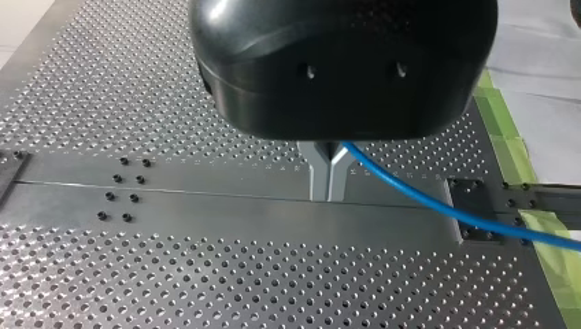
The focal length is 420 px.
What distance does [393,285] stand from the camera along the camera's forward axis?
1.575 ft

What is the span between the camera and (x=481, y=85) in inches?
28.74

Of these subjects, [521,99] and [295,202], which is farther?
[521,99]

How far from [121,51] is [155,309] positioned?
0.486 metres

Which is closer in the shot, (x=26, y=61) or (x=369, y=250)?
(x=369, y=250)

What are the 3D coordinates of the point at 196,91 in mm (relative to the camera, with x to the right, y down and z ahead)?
(-160, -140, 676)

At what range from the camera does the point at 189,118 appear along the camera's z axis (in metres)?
0.635

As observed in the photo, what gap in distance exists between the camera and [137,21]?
79.4 cm

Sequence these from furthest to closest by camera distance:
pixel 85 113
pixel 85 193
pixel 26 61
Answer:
pixel 26 61
pixel 85 113
pixel 85 193

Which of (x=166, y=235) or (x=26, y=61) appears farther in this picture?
(x=26, y=61)

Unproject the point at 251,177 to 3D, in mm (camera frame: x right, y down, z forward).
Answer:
(-60, 0, 569)

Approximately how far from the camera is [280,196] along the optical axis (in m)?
0.551

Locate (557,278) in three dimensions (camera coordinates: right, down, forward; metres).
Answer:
(0.311, 0.121, 0.497)

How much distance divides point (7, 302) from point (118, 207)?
15.1 cm

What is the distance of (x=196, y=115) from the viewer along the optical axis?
640 millimetres

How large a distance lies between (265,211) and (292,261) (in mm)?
78

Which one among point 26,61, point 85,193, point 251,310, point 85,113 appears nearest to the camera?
point 251,310

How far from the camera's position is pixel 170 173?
565 millimetres

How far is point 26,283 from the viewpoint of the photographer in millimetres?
456

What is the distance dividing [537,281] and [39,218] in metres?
0.602

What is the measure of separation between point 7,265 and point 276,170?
0.335 meters

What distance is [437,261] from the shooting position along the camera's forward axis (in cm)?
50.4

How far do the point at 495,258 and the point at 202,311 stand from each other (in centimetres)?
35.3
